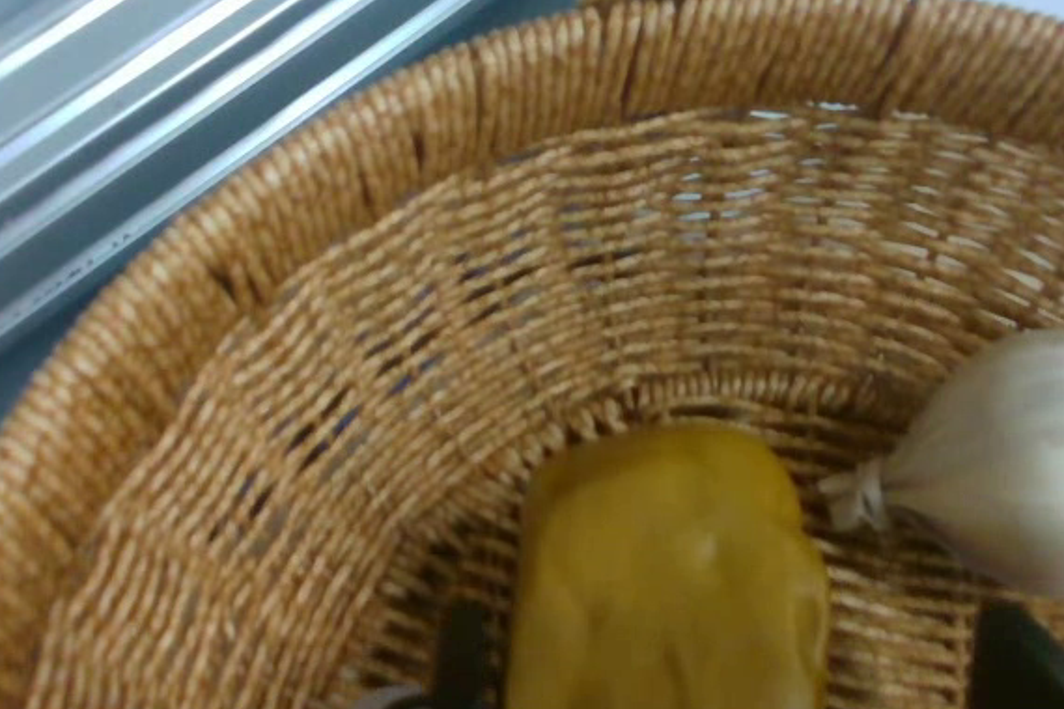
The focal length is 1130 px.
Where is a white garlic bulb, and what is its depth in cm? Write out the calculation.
Pixel: (1027, 461)
Edges: (978, 351), (978, 571)
Apparent span = 571 - 351 = 220 px
Actual span ≈ 4.1 cm
Depth = focal length * actual span / apparent span = 1130 * 4.1 / 220 = 21.1 cm
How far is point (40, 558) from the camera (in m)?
0.17
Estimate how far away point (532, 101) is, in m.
0.20
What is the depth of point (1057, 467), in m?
0.19
